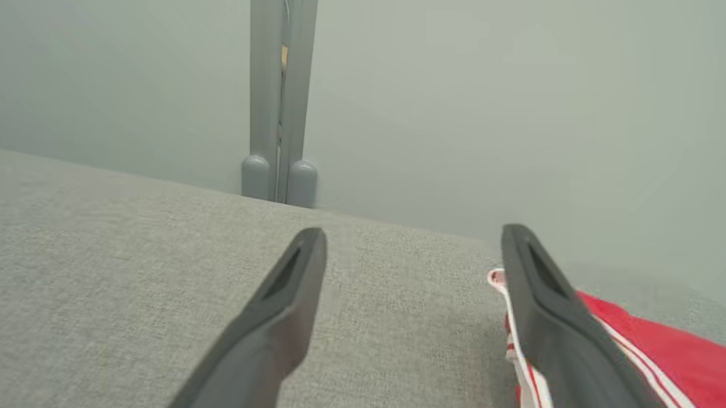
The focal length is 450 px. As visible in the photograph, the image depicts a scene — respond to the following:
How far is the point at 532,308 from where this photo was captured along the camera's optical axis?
8.1 cm

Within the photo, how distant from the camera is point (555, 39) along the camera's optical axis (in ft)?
1.731

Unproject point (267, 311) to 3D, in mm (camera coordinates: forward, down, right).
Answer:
(83, 20, -17)

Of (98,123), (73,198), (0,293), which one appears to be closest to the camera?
(0,293)

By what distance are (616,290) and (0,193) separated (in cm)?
44.9

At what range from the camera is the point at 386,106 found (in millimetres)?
598

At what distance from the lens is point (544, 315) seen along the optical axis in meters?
0.078

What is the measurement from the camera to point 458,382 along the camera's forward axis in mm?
232

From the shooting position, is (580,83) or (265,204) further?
(580,83)

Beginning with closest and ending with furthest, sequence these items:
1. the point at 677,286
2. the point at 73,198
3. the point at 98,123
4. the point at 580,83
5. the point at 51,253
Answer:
the point at 51,253, the point at 73,198, the point at 677,286, the point at 580,83, the point at 98,123

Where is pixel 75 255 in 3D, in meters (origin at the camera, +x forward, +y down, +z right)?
(0.263, 0.030, -0.162)

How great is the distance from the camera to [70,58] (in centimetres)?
59.4

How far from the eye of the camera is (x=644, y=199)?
63.2 centimetres

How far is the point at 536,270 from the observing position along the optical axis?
9.0 centimetres

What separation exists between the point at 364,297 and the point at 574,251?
0.539 metres

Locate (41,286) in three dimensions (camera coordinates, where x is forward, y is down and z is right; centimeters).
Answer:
(24.0, 4.3, -16.6)

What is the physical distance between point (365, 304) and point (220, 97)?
43.7cm

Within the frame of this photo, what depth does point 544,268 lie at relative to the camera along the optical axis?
3.49 inches

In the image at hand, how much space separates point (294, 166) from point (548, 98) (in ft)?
1.198

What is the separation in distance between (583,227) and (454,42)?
13.82 inches

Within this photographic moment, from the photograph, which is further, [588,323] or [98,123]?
[98,123]

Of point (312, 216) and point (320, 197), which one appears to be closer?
point (312, 216)
